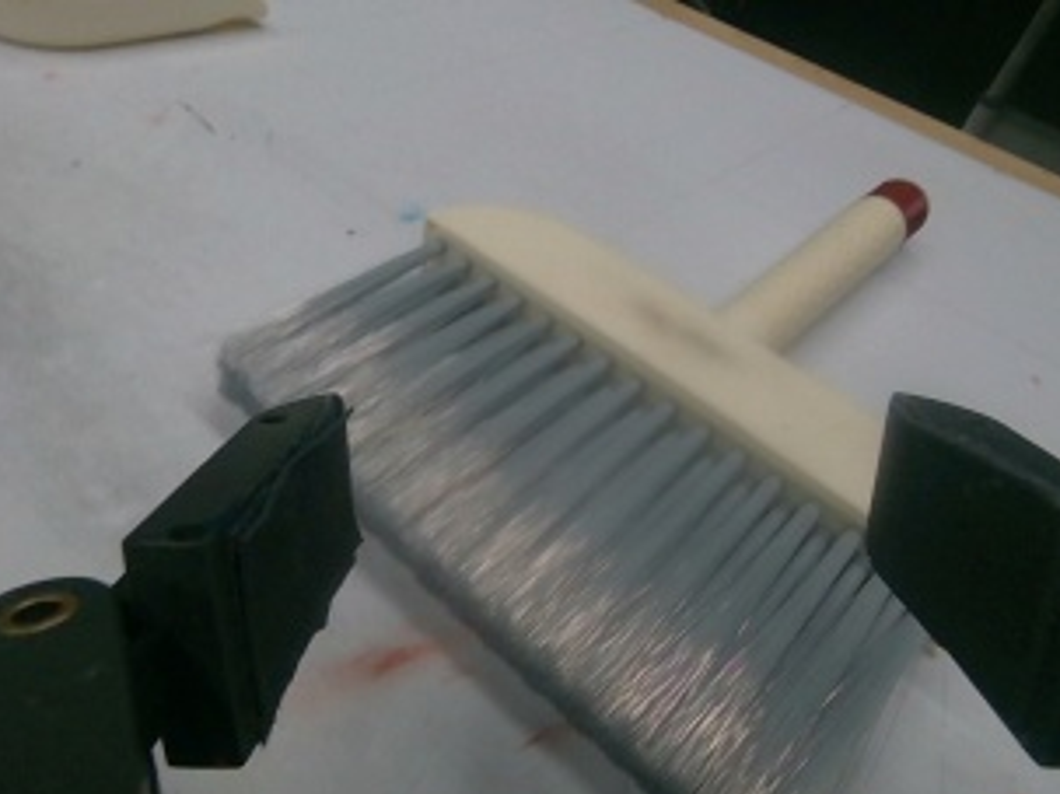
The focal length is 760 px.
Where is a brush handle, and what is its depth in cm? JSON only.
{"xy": [792, 295], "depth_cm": 22.0}
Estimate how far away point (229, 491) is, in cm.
7.2
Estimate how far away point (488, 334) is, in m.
0.184
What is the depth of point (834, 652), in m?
0.141
